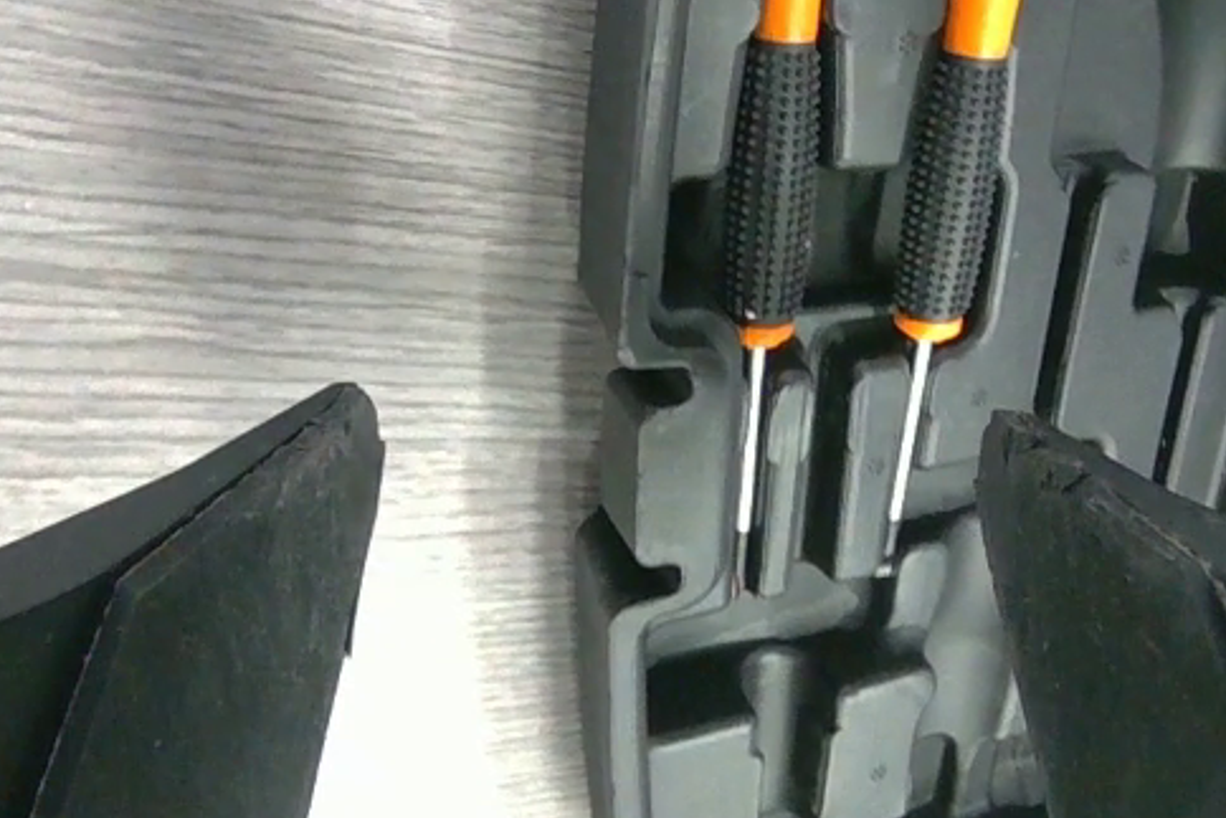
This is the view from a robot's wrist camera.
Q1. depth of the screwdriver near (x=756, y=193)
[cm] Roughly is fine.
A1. 16 cm

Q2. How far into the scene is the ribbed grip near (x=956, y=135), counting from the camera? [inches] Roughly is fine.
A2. 6 in

